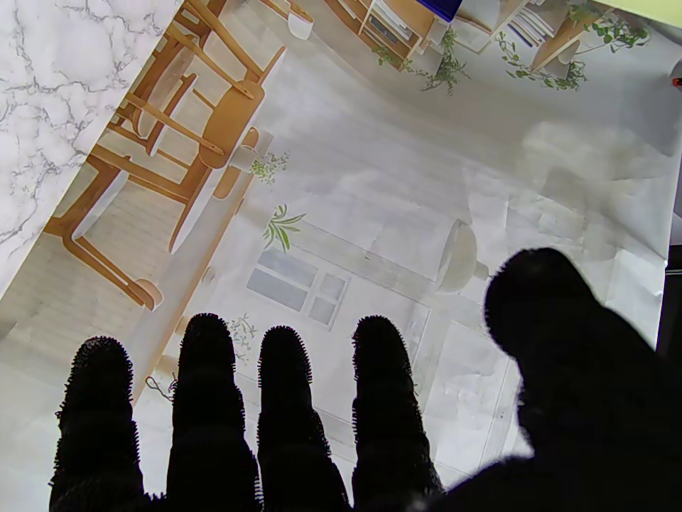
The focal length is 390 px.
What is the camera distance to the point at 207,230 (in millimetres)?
591

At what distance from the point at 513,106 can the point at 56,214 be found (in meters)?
0.898

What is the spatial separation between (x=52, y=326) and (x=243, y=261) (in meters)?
0.273

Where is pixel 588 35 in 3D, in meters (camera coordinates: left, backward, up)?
(-0.595, -1.012, 0.535)

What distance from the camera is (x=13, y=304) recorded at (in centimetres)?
44.3

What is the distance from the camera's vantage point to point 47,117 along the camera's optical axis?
316 mm

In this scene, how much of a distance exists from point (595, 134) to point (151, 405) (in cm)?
105.5

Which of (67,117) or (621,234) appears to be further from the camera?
(621,234)

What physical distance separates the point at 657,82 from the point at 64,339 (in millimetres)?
1426

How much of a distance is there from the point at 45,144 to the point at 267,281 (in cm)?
34.6

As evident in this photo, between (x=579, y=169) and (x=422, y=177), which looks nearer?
(x=422, y=177)

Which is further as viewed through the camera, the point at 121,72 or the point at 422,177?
the point at 422,177

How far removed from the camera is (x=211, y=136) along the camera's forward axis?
0.619 m

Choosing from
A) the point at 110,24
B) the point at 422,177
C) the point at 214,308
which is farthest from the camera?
the point at 422,177

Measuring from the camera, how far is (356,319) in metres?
0.630

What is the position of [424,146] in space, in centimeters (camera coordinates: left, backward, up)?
(-15.8, -77.9, 21.1)

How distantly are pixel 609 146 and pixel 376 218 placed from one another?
2.058ft

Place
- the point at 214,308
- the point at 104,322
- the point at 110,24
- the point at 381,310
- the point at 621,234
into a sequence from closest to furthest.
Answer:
the point at 110,24 → the point at 104,322 → the point at 214,308 → the point at 381,310 → the point at 621,234

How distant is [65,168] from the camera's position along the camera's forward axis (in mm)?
385

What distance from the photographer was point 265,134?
672mm

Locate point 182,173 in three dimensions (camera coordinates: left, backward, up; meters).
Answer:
(0.252, -0.595, 0.132)

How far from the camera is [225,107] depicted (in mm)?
634

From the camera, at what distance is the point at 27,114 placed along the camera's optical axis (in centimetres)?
29.0
